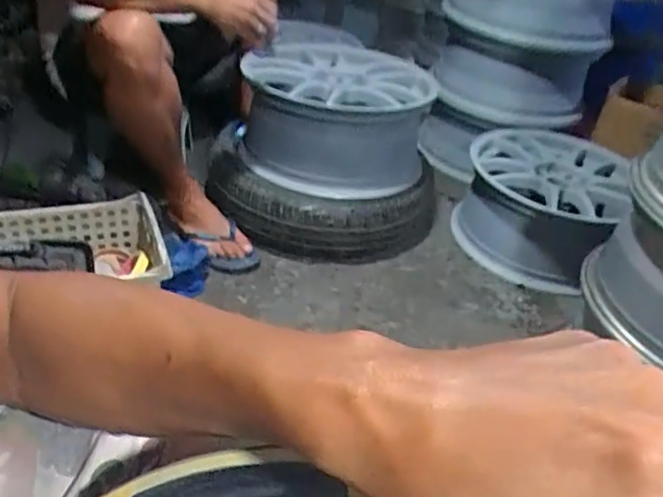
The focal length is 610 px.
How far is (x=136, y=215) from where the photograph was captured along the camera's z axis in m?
1.239

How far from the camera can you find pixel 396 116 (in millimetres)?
1349

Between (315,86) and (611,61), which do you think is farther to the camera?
(611,61)

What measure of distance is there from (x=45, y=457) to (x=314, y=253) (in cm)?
107.9

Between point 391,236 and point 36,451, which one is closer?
point 36,451

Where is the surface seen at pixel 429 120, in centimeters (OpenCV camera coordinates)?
(31.8, -41.3, 196.5)

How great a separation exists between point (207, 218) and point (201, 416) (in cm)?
113.8

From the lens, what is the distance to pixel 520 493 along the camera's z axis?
16.5 cm

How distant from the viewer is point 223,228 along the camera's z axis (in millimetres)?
1375

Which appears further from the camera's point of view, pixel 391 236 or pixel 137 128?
pixel 391 236

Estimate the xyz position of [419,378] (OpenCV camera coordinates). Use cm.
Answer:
(2.9, 4.2, 19.8)

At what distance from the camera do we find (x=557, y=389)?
0.183 m

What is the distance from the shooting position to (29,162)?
1582 millimetres

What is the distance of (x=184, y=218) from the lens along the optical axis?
1.348 meters

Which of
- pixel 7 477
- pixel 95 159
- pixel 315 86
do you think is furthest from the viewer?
pixel 95 159

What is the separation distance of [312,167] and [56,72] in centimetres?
61.5

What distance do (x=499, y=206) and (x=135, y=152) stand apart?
85.7cm

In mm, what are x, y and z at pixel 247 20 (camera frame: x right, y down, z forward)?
(-161, -439, 1169)

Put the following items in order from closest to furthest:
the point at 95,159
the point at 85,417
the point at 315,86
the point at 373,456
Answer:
the point at 373,456 < the point at 85,417 < the point at 315,86 < the point at 95,159

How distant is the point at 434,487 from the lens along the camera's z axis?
0.175 metres

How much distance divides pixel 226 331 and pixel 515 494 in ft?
0.437

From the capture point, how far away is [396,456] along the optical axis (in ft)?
0.595

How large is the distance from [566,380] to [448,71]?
1.750 m
